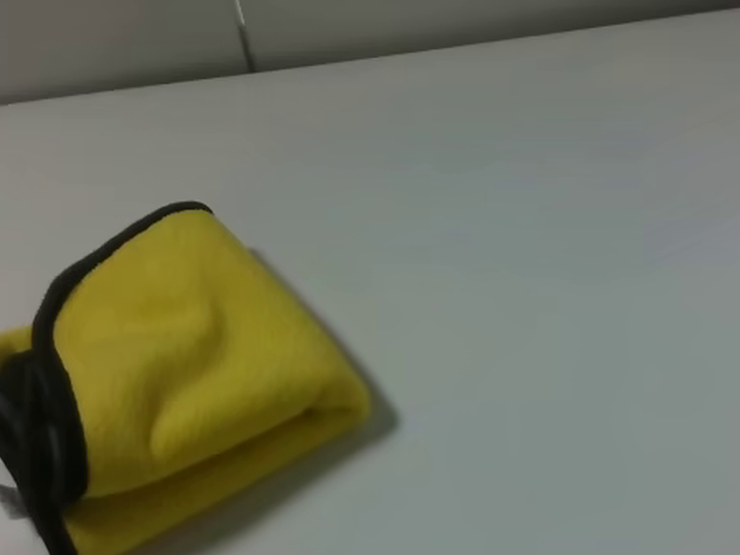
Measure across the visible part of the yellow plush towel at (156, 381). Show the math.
True span: about 14.4 cm
Endpoints: (11, 476), (293, 294)
Span in the image = sqrt((293 - 11)^2 + (476 - 294)^2) = 336 px
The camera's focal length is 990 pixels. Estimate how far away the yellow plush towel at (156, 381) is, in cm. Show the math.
Distance from the camera = focal length * true span / span in the image = 990 * 14.4 / 336 = 42.4 cm
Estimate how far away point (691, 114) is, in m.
0.574
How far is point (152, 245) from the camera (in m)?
0.467
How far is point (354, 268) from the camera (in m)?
0.519
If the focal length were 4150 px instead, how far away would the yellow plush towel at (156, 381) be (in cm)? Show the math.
Distance from the camera = focal length * true span / span in the image = 4150 * 14.4 / 336 = 177.9 cm
